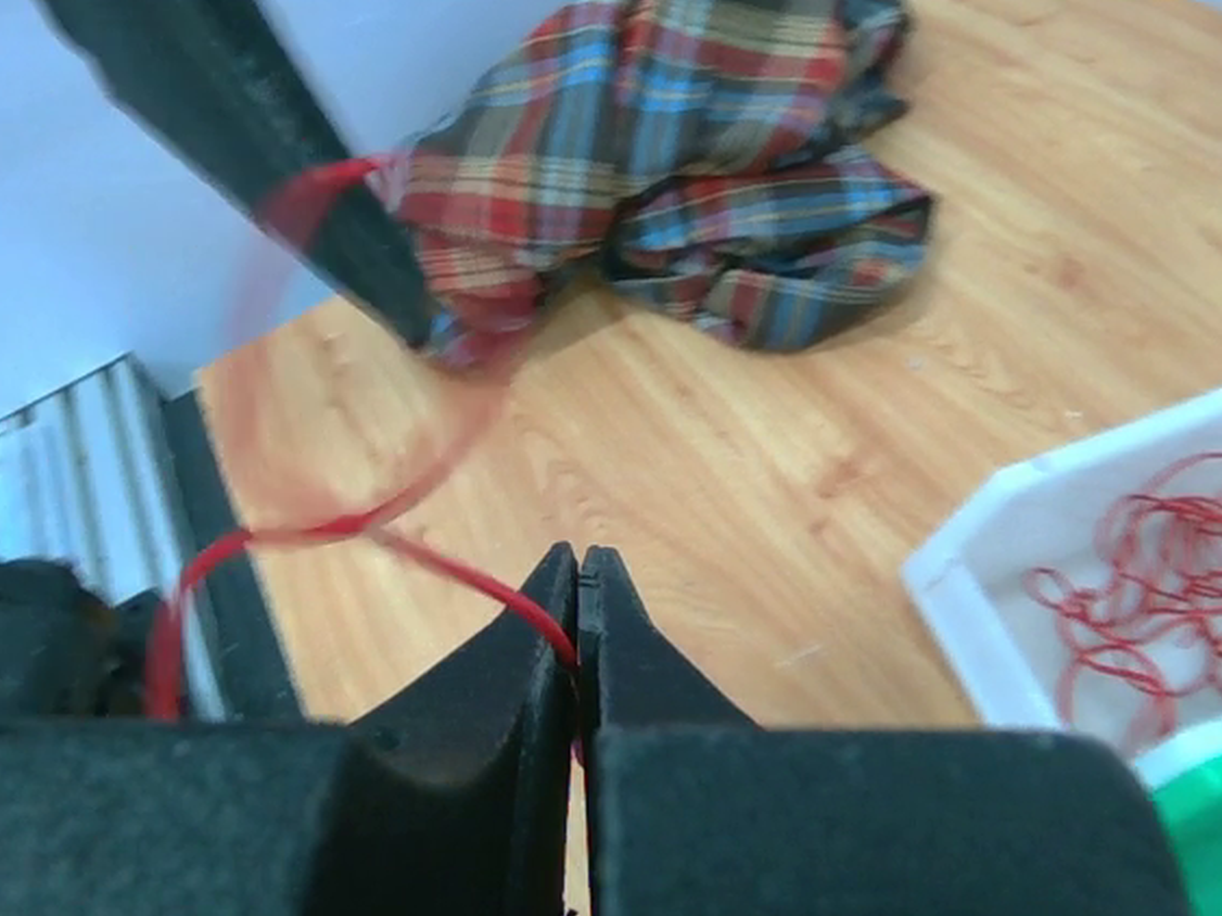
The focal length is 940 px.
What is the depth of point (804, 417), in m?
0.491
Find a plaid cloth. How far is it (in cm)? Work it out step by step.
Position in the image: (647, 159)
Opposite edges: (404, 167), (855, 147)
Apparent size = √((855 - 404)² + (167 - 147)²) = 451 px
True size ≈ 25.9 cm
Distance from the camera = focal length × true size / apparent size = 940 × 25.9 / 451 = 54.0 cm
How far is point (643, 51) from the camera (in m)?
0.508
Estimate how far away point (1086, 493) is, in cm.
36.9
